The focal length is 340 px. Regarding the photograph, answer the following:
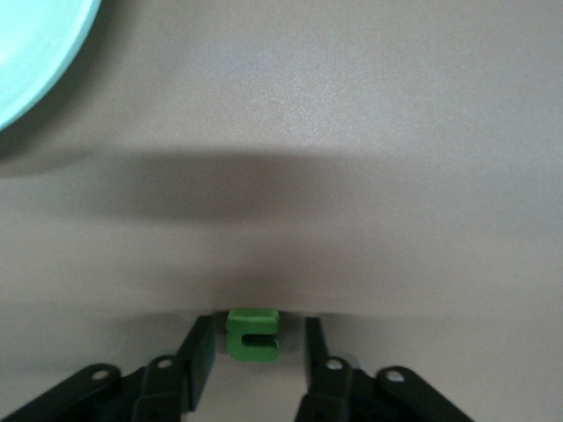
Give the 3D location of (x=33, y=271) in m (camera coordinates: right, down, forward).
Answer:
(-0.115, 0.027, 0.155)

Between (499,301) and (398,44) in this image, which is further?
(499,301)

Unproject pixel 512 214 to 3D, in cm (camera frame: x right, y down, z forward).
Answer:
(10.4, 0.1, 15.4)

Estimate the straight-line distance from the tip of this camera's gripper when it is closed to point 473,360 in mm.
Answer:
105

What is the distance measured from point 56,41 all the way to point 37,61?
11 mm

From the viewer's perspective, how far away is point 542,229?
15.5cm

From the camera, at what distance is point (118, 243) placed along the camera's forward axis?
153mm

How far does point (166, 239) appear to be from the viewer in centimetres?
15.3

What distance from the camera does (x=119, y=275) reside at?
15.6cm

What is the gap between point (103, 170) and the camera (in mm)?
148

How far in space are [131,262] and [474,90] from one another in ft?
0.55

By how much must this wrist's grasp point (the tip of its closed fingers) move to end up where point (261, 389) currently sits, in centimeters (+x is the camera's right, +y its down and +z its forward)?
(0.0, 2.7, 0.3)

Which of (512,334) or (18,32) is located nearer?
(18,32)

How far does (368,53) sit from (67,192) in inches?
5.62

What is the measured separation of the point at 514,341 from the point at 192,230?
0.536 feet

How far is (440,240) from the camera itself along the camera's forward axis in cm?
15.5

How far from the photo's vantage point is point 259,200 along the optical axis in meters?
0.15

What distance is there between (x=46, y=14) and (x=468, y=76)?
6.82 inches

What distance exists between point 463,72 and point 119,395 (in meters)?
0.18

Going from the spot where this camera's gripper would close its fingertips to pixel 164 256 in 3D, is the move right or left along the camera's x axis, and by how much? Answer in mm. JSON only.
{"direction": "left", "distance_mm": 44}

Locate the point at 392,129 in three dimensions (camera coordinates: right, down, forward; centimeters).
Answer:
(4.7, -3.6, 14.6)

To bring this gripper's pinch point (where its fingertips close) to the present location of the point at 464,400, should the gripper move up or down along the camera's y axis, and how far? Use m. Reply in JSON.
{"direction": "down", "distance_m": 0.035}

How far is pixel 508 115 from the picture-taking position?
0.479 ft

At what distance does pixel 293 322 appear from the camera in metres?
0.16
